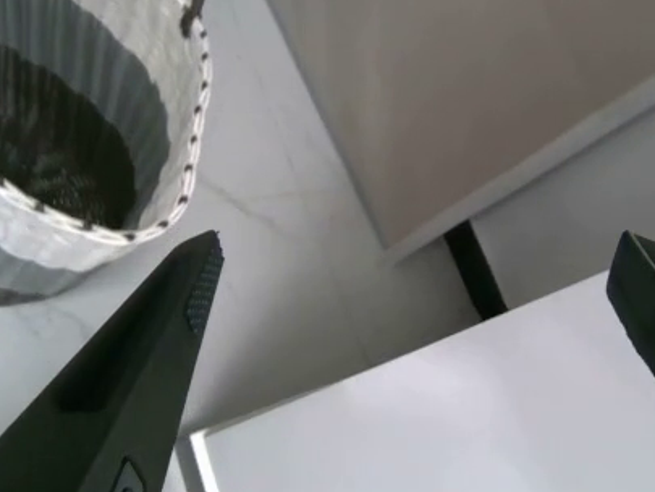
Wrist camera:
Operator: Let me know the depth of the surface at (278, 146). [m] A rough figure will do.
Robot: Around 1.16 m
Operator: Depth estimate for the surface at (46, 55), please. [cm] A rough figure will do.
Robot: Around 78 cm
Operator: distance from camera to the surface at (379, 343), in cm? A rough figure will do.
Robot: Around 113 cm
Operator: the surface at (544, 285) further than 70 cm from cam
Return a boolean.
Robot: True
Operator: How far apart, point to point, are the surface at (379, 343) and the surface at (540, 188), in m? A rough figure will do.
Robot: Around 0.47 m
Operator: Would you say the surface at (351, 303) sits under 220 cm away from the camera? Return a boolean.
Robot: True
